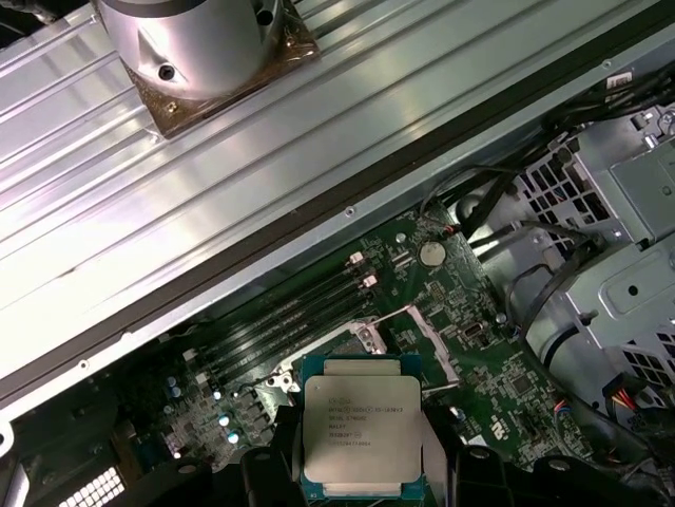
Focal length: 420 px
Please report the distance between the lens and the spot at pixel 524,99. Answer in mm. Reply in plain English.

Approximately 191 mm.

Relative to the camera, is the spot at pixel 322,448 nearer than the spot at pixel 450,295? (Y/N)

Y.

Determine the distance from the spot at pixel 450,295 to the spot at pixel 255,29. Answer in mm. Reply in plain English.

Approximately 263 mm.

